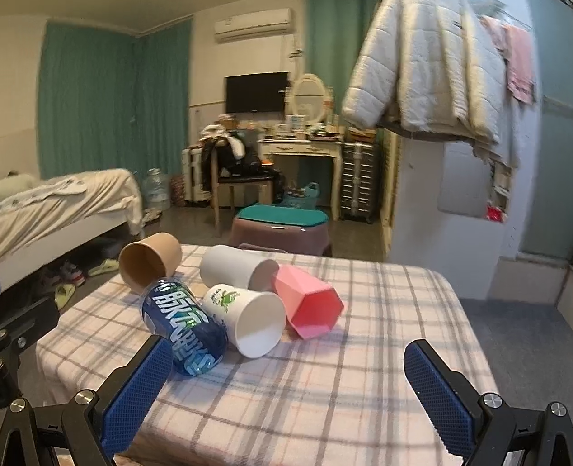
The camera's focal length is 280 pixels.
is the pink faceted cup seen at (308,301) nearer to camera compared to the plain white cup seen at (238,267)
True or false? true
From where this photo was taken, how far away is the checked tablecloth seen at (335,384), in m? 0.239 m
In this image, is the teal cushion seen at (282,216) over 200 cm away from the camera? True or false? false
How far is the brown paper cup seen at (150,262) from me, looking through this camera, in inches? 17.6 in
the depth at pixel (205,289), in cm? 41.3 cm
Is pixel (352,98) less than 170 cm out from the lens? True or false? true
